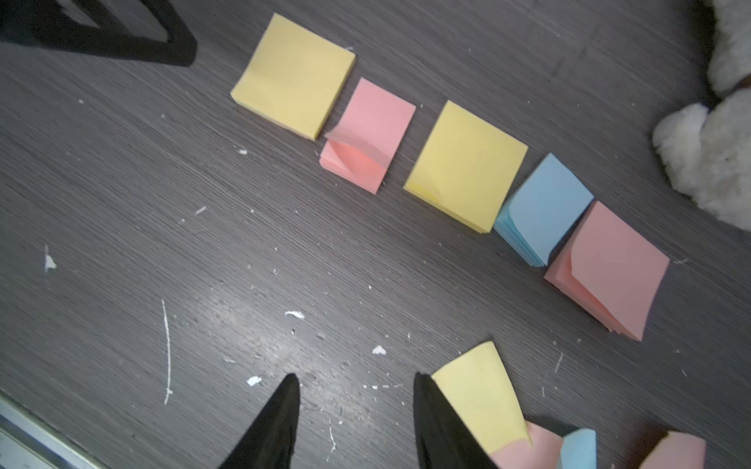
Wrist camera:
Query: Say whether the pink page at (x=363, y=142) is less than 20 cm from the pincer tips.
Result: Yep.
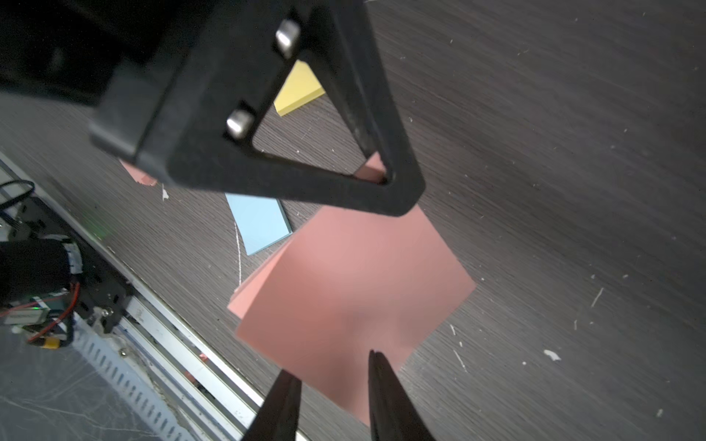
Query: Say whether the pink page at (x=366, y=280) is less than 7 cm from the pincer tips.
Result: Yep.
